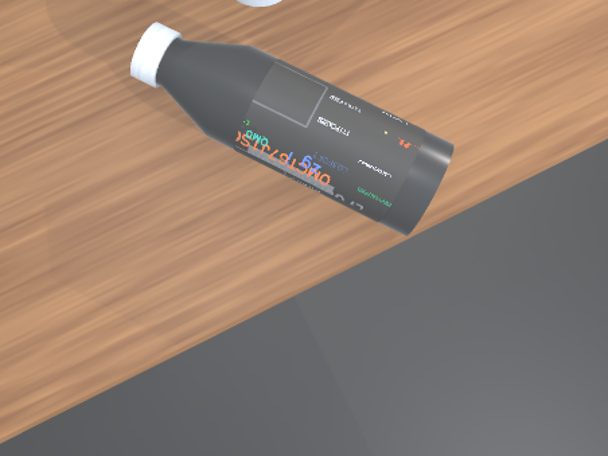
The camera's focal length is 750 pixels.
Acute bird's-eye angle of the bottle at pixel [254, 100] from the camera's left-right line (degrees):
27
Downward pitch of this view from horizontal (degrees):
81
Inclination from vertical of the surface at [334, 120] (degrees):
83
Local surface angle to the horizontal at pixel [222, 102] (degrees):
30
